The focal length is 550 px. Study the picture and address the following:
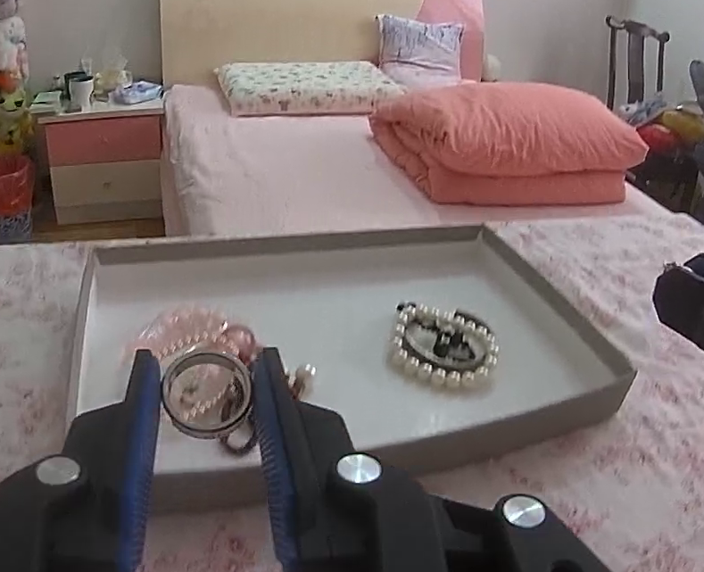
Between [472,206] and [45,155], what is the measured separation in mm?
1590

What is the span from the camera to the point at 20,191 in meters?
1.702

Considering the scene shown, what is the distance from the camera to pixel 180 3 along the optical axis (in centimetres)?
188.9

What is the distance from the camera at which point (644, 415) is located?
1.096ft

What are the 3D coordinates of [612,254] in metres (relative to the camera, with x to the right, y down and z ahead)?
(0.279, -0.026, 0.534)

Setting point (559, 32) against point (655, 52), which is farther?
point (559, 32)

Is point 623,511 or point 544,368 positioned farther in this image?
point 544,368

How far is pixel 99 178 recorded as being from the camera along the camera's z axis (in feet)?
6.134

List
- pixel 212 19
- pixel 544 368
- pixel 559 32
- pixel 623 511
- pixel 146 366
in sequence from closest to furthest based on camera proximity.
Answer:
pixel 146 366, pixel 623 511, pixel 544 368, pixel 212 19, pixel 559 32

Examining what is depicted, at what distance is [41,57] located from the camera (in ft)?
6.041

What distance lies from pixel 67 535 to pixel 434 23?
2.571 metres

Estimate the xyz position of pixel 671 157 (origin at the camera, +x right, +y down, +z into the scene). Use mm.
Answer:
(1476, -508, 2118)

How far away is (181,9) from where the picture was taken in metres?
1.905

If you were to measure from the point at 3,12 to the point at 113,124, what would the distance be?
2.087 feet

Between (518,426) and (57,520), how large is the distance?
0.260 meters

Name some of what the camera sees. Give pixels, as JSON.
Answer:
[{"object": "silver ring", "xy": [208, 392]}]

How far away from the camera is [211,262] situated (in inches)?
15.74

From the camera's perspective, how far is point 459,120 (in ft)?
4.268
